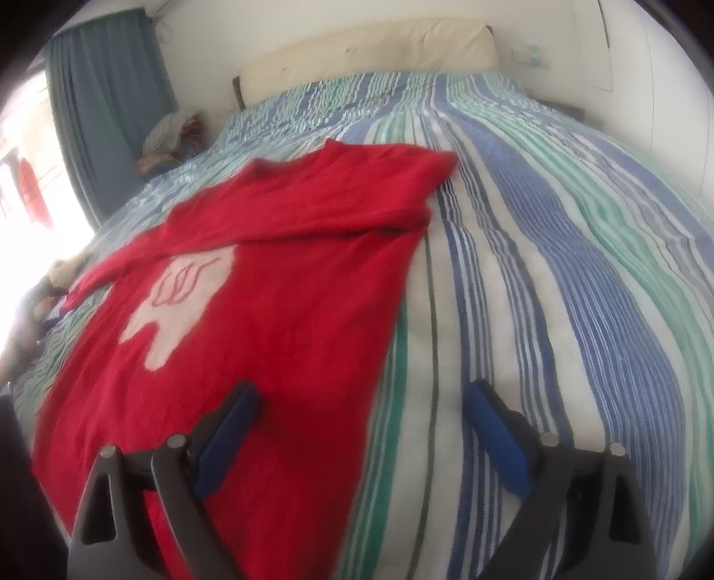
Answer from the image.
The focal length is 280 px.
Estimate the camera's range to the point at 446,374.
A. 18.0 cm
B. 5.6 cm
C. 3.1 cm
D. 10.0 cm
D.
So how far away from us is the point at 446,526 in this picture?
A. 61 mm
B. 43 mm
A.
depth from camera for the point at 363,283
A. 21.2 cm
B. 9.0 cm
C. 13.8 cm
C.
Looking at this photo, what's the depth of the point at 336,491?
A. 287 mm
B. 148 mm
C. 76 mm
C.
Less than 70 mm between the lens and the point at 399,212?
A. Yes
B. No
B.
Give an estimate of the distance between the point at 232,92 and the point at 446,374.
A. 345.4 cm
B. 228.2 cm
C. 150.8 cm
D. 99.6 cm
B.
